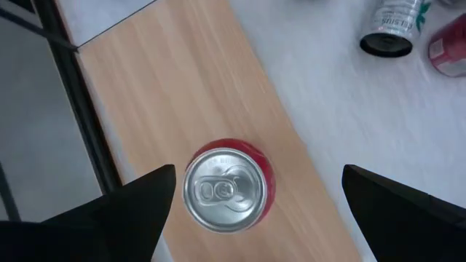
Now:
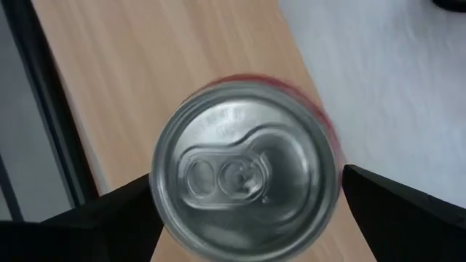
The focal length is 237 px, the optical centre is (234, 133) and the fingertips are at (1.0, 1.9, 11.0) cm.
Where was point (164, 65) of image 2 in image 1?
[179, 100]
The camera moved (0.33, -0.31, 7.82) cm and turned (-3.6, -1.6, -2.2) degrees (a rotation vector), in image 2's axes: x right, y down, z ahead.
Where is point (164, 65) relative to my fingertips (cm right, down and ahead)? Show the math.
Match in image 1: (179, 100)
Lens distortion: small
Without the rotation = (179, 100) rotated by (3.6, 1.6, 2.2) degrees = (187, 83)
Disparity in x = 187 − 164 = 23 px
Pixels from centre = 187 − 234 = -47 px
Depth = (focal length × move right − pixels from centre × move ahead) ÷ disparity = (237 × 0.33 − (-47) × 7.82) ÷ 23 = (78.21 − (-367.54)) ÷ 23 = 445.75 ÷ 23 = 19.4 cm
Right of the camera = (x − centre x) × depth ÷ focal length = (164 − 234) × 19.4 ÷ 237 = -5.7 cm
Down from the camera = (y − centre y) × depth ÷ focal length = (65 − 133) × 19.4 ÷ 237 = -5.6 cm
Offset = (right, down, depth) − fingertips = (-5.7, -5.6, 19.4) − (1.0, 1.9, 11.0) = (-6.7, -7.5, 8.4) cm
Is that point where the fingertips would close? no
